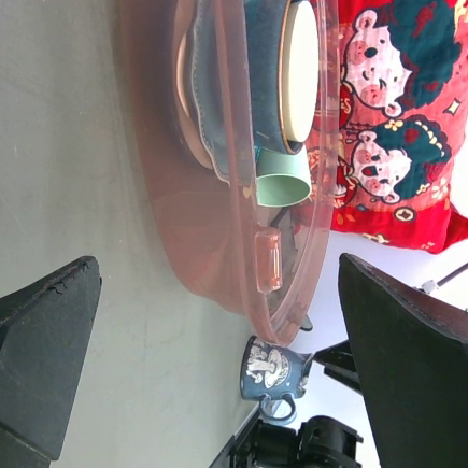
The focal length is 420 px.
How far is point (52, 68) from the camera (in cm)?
24.1
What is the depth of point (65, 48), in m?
0.250
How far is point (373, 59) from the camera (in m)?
0.567
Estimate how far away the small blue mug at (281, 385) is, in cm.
58.5
